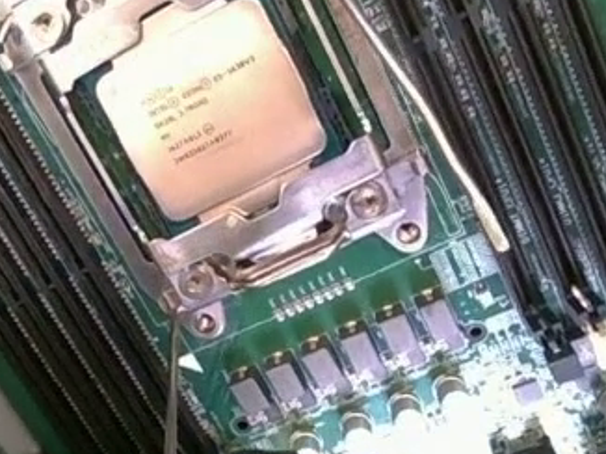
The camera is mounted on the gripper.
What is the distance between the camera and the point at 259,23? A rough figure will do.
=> About 16 cm.
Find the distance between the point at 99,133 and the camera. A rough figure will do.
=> About 17 cm.
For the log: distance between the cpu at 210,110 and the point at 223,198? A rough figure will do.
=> About 2 cm.
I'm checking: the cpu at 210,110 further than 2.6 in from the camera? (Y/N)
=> Y.
